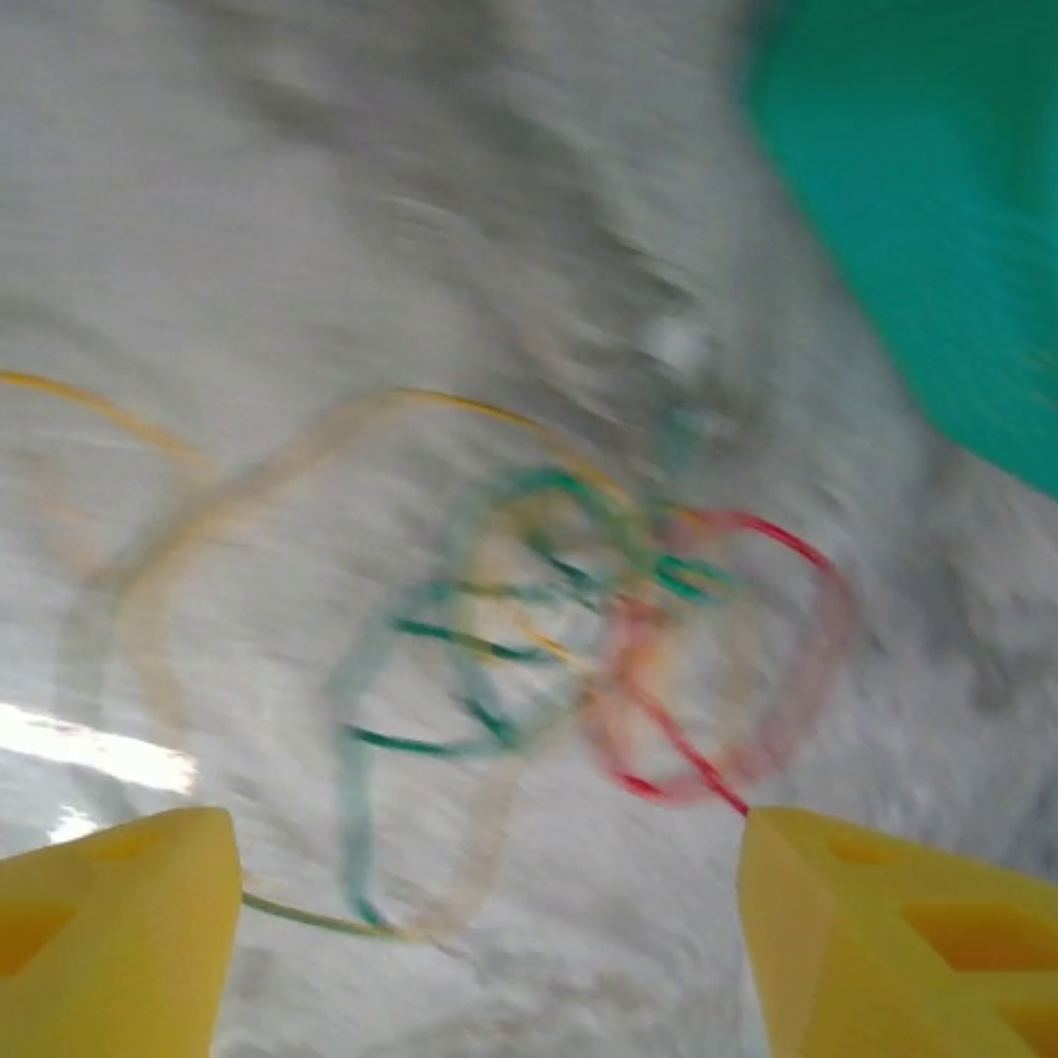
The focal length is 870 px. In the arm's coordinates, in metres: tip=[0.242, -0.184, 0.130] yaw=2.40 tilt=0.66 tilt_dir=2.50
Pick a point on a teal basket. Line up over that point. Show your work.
Teal basket: at (973, 148)
Spot straight below the gripper: (148, 537)
Gap right in the picture ≈ 0.141 m
Gap up in the picture ≈ 0.073 m
Picture right, in the arm's axes = (cos(yaw), sin(yaw)) = (cos(2.40), sin(2.40)) = (-0.737, 0.675)
Picture up, in the arm's axes = (-sin(yaw), cos(yaw)) = (-0.675, -0.737)
Move = gap right × picture right + gap up × picture up = 0.141 × (-0.737, 0.675) + 0.073 × (-0.675, -0.737) = (-0.153, 0.041) m
Target = tip + move = (0.242, -0.184) + (-0.153, 0.041) = (0.089, -0.143) m
Distance to move = √((-0.153)² + 0.041²) = 0.158 m
Lined up to begin with (within 0.02 m)? 0.158 ≥ 0.02, so no
